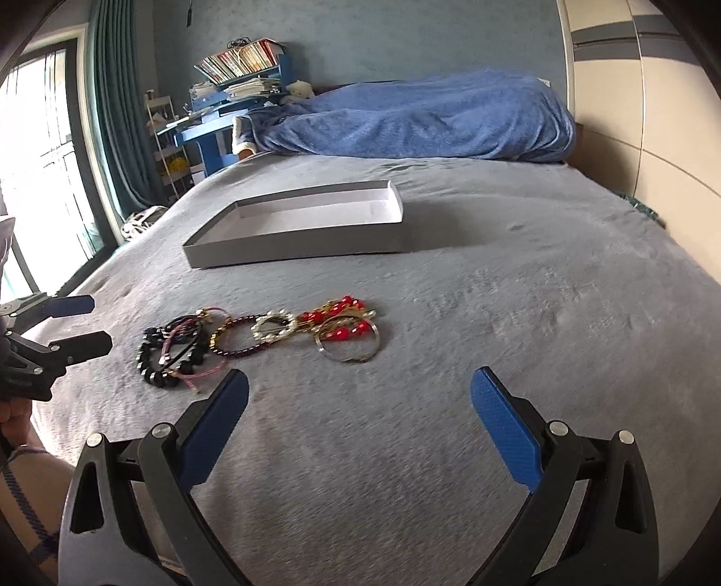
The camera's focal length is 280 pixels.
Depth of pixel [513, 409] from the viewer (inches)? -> Approximately 3.0 in.
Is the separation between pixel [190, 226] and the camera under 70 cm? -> Yes.
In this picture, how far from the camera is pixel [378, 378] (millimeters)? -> 185 mm, roughly.
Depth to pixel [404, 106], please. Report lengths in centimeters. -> Maybe 92.2 cm.
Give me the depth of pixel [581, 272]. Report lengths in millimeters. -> Pixel [581, 272] sits about 252 mm away.
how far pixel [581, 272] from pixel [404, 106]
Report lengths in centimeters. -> 99.9 cm or so.
